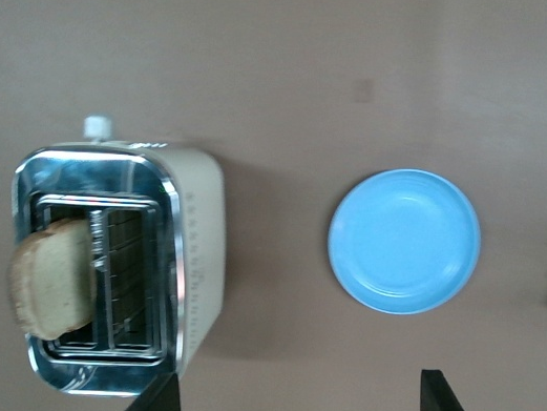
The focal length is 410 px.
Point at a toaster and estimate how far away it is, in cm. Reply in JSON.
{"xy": [149, 198], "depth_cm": 36.3}
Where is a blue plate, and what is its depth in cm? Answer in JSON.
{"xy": [403, 238], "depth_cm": 55.6}
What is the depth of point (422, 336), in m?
0.592
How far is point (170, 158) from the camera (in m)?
0.397
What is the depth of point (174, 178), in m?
0.372
